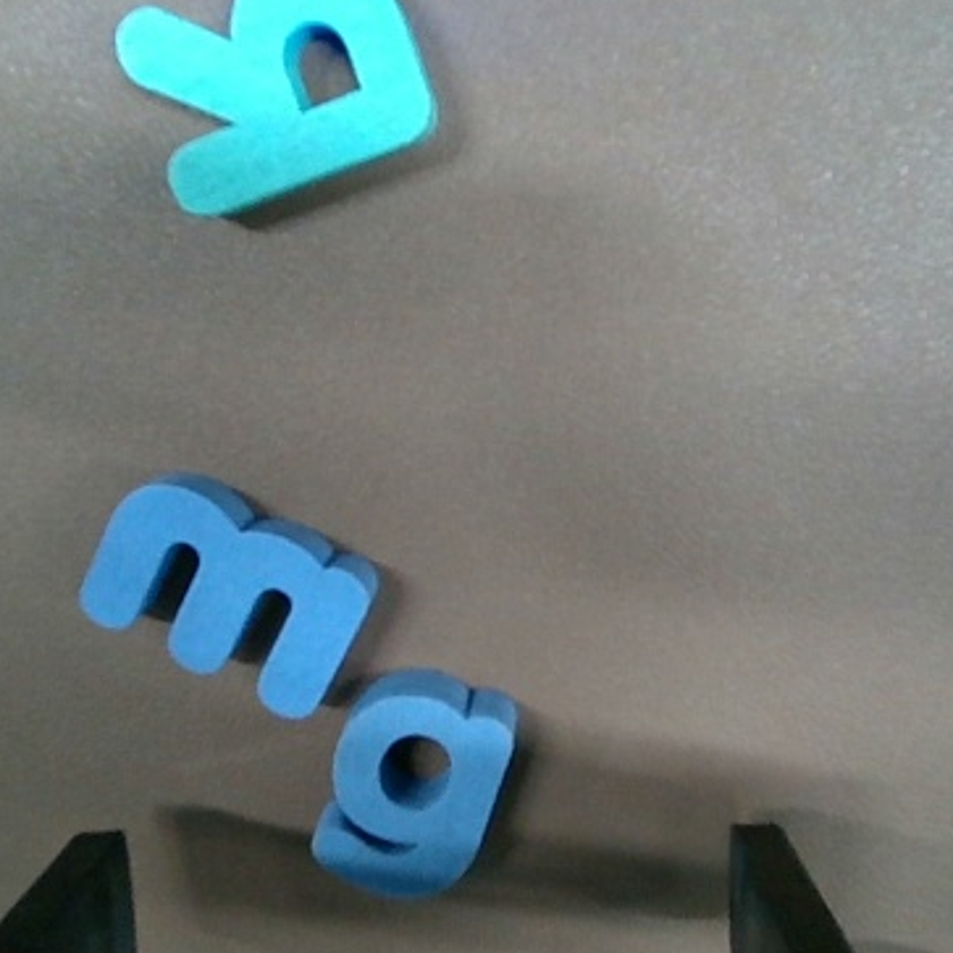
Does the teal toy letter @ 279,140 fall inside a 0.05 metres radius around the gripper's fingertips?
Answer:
no
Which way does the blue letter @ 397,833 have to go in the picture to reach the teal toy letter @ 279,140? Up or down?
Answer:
up
